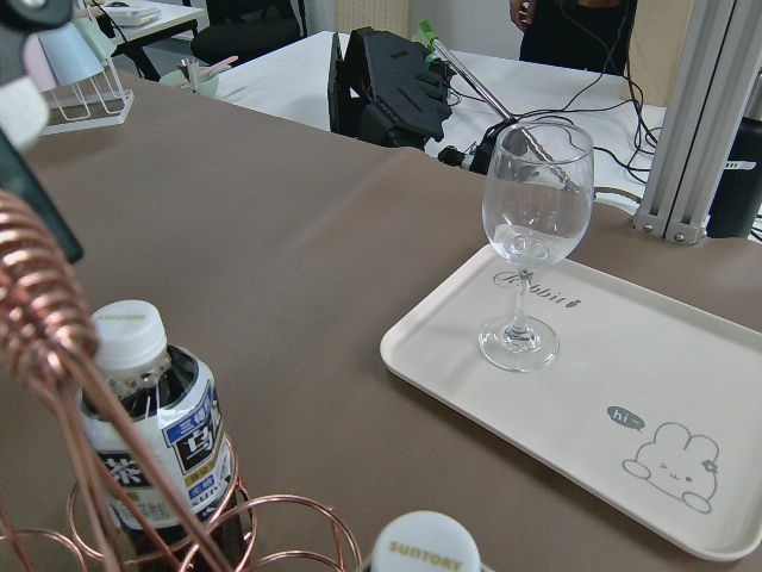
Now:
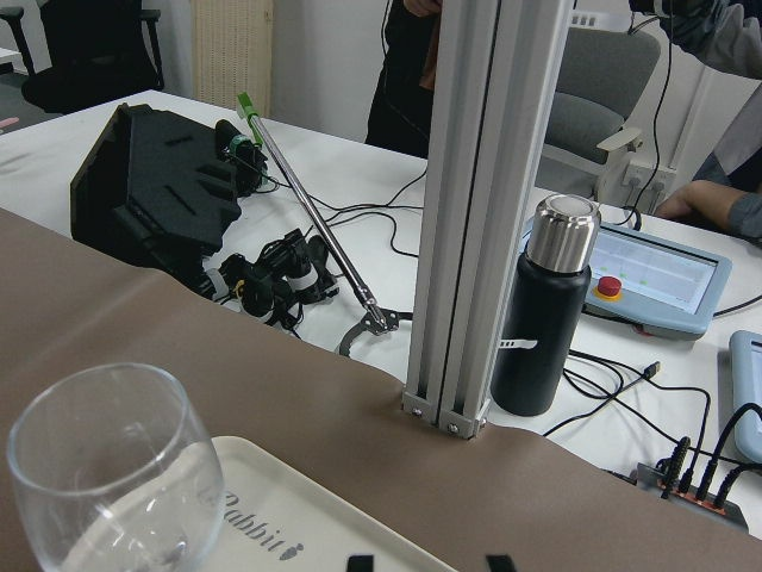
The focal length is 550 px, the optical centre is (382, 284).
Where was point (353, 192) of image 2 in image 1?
[529, 101]
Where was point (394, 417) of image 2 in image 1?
[627, 233]
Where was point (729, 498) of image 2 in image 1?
out of view
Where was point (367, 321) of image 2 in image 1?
hidden
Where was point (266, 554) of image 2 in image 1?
[555, 304]
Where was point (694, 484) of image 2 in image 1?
out of view
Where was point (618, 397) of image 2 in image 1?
out of view
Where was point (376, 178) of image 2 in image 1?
[548, 89]
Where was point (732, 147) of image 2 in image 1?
out of view
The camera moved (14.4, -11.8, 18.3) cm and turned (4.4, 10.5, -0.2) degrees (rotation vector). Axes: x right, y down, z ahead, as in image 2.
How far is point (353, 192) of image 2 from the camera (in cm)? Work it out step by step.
In image 1: (529, 101)
Lens distortion: small
With the camera's turn undone = (529, 101) rotated by (-4.4, -10.5, 0.2) degrees = (423, 152)
Parallax in x = 423 - 353 = 70 px
Pixels from centre = 423 - 382 = 41 px
Depth = (focal length * move right - pixels from centre * move ahead) / parallax = (550 * 14.4 - 41 * 18.3) / 70 = (7920 - 750.3) / 70 = 7169.7 / 70 = 102.4 cm
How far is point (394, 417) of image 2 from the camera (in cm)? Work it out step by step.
In image 1: (627, 233)
Lens distortion: small
With the camera's turn undone = (627, 233) rotated by (-4.4, -10.5, 0.2) degrees = (514, 278)
Parallax in y = 278 - 417 = -139 px
Pixels from centre = 278 - 284 = -6 px
Depth = (focal length * move down - pixels from centre * move ahead) / parallax = (550 * (-11.8) - (-6) * 18.3) / (-139) = (-6490 - (-109.8)) / (-139) = -6380.2 / (-139) = 45.9 cm
